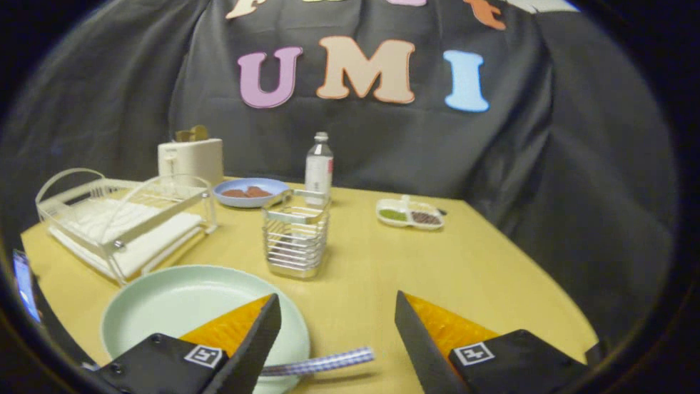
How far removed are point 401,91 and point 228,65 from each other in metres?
0.79

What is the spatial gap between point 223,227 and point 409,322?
16.70 inches

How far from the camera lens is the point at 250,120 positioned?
887mm

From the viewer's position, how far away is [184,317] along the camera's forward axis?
172 mm

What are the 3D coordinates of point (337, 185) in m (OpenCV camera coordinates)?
(-0.051, -0.054, 0.928)

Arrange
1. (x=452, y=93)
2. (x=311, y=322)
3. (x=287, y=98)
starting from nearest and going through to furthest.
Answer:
(x=311, y=322) → (x=452, y=93) → (x=287, y=98)

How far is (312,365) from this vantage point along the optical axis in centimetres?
12.2

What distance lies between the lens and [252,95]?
85.5 centimetres

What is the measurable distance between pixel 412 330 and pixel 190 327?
8.60 inches

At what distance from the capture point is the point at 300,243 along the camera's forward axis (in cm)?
29.2

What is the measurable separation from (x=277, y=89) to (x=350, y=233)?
2.526 feet

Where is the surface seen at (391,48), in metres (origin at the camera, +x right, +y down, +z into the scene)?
(0.167, -0.673, 0.736)

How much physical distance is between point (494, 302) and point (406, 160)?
66.6 cm

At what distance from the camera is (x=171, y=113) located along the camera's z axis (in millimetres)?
886

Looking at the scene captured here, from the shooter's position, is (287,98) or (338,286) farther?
(287,98)

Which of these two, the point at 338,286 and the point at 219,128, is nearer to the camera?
the point at 338,286

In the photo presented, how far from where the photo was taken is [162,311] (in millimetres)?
165

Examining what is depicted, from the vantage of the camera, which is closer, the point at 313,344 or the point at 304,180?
the point at 313,344

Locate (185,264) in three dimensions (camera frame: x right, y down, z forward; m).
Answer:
(-0.247, 0.113, 0.275)

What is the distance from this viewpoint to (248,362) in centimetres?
6.9

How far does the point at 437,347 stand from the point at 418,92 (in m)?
0.90

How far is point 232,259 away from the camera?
1.034 feet

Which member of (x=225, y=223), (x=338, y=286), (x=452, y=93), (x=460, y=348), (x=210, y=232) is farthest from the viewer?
(x=452, y=93)
